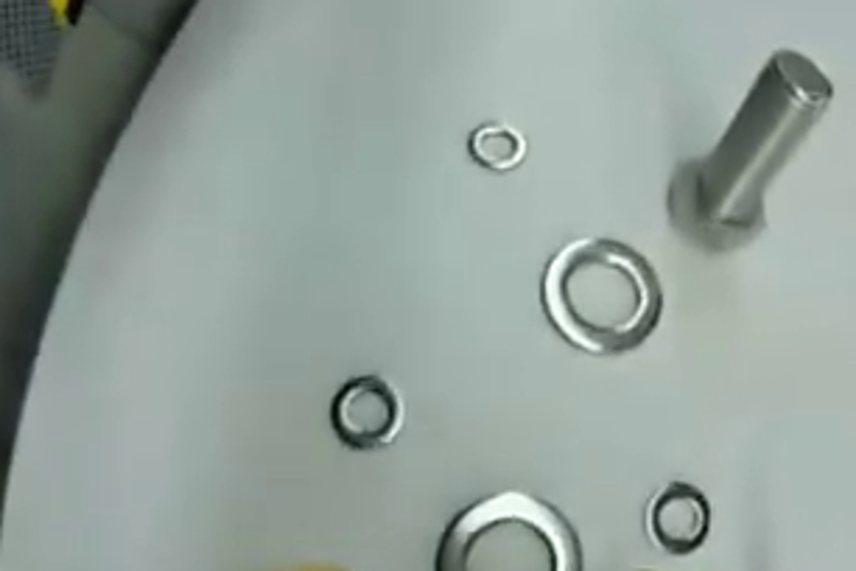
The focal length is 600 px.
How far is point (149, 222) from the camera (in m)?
0.172
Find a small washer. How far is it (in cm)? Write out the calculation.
Position in the image: (362, 435)
Edge pixels: (358, 376), (375, 447)
Span in the image = sqrt((375 - 358)**2 + (447 - 376)**2) = 73 px
True span ~ 1.9 cm
Distance from the camera = focal length * true span / span in the image = 600 * 1.9 / 73 = 15.6 cm
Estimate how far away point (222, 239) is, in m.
0.170
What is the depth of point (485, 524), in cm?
14.2
